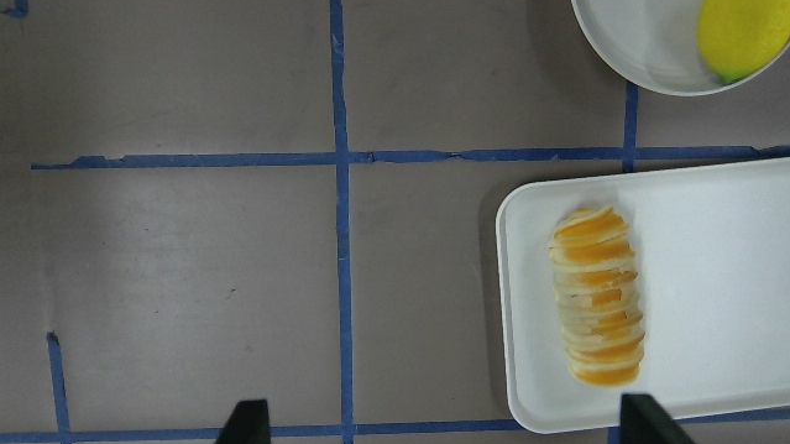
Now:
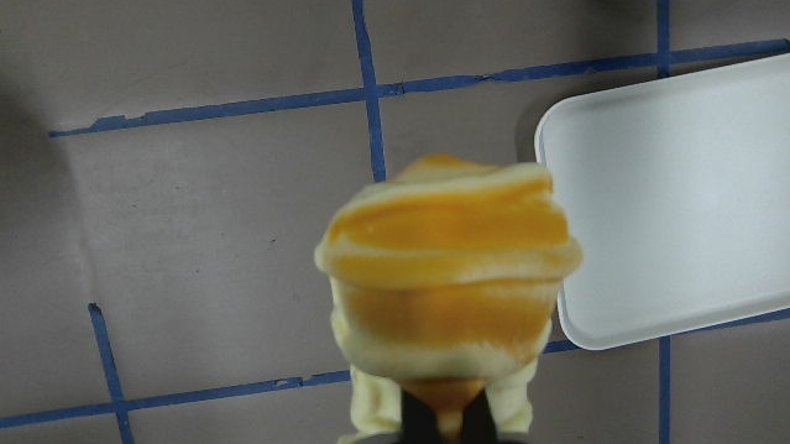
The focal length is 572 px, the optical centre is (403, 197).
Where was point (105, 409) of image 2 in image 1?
[51, 438]
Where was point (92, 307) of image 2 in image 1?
[50, 336]
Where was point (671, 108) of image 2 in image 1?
[634, 202]
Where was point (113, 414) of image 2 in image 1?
out of view
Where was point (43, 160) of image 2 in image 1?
[22, 190]
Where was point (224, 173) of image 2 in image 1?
[193, 220]
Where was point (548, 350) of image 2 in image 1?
[490, 428]
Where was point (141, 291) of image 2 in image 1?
[99, 325]
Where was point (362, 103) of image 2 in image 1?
[333, 167]
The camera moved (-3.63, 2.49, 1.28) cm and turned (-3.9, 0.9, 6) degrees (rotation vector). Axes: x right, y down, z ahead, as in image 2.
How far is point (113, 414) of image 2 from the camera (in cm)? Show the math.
Match in image 1: out of view, so can't triangulate
Depth ≈ 49.2 cm
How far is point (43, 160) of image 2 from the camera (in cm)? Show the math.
Match in image 1: (22, 190)
Lens distortion: small
Corrected for the turn = (22, 190) rotated by (3.9, -0.9, -6) degrees = (8, 192)
Shift in x = 8 - 43 = -35 px
Pixels from centre = 8 - 403 = -395 px
Depth = (focal length · move right - pixels from centre · move ahead) / shift = (572 · (-3.63) - (-395) · 1.28) / (-35) = (-2076.36 - (-505.6)) / (-35) = -1570.76 / (-35) = 44.9 cm
